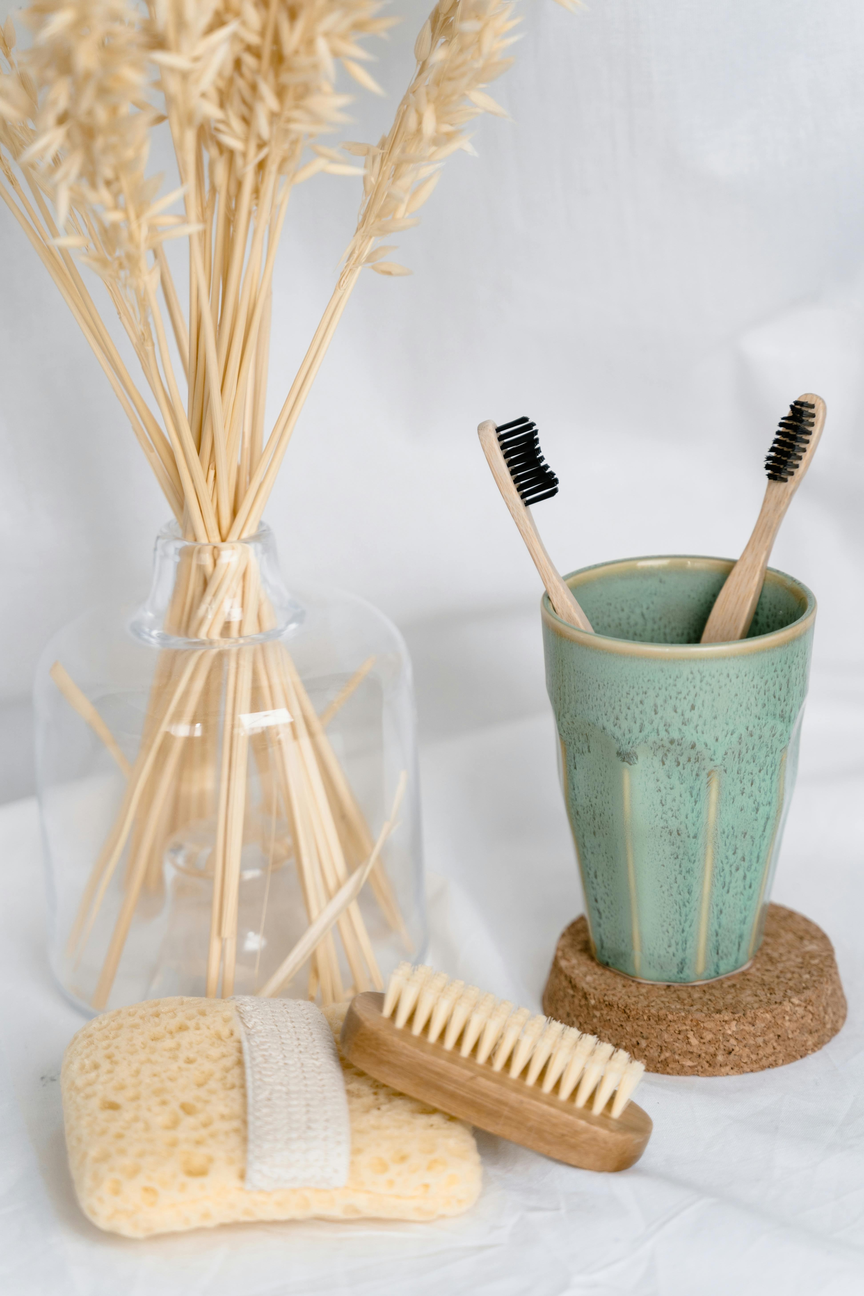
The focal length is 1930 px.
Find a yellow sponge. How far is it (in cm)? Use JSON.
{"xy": [198, 1130], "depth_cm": 51.9}
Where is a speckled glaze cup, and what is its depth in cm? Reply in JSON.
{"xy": [678, 760], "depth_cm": 57.6}
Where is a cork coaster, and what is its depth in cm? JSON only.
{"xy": [709, 1009], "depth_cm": 59.2}
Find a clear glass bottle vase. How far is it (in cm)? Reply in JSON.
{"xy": [229, 788], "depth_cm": 59.5}
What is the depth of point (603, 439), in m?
0.81
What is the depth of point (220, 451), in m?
0.57
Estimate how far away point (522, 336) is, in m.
0.79
